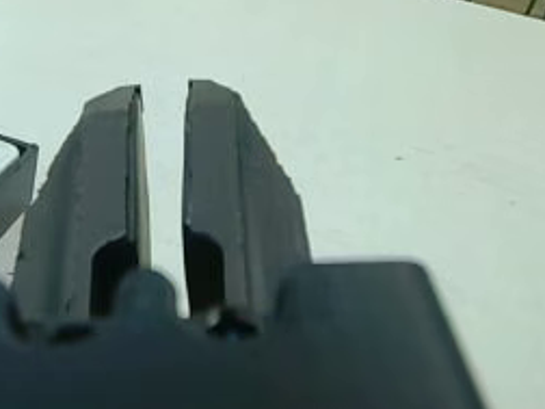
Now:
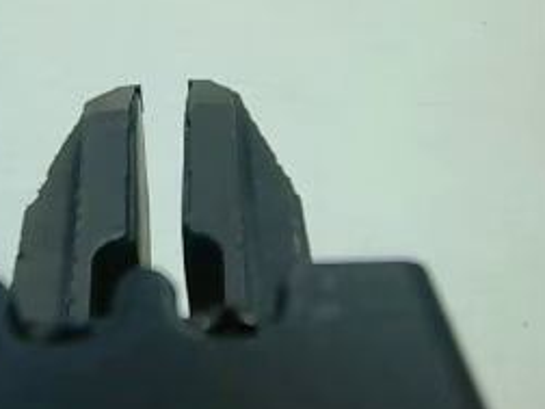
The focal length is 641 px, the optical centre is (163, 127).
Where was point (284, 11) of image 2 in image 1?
[471, 84]
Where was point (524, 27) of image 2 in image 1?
out of view
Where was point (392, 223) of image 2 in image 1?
out of view
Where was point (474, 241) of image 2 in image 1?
out of view
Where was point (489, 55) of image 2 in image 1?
out of view
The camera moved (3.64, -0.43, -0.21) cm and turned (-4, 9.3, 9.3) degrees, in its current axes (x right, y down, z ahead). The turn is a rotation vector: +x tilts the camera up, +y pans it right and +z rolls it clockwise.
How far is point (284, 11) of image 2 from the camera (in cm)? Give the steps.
In image 1: (471, 84)
Lens distortion: small
Corrected for the turn = (471, 84) rotated by (4, -9.3, -9.3) degrees = (340, 4)
Shift in x = 340 - 284 = 56 px
Pixels from centre = 340 - 163 = 177 px
Depth = (focal length * move right - pixels from centre * move ahead) / shift = (641 * 3.64 - 177 * (-0.21)) / 56 = (2333.24 - (-37.17)) / 56 = 2370.41 / 56 = 42.3 cm
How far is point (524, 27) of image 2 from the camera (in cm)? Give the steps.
In image 1: out of view, so can't triangulate
Depth: about 44.7 cm
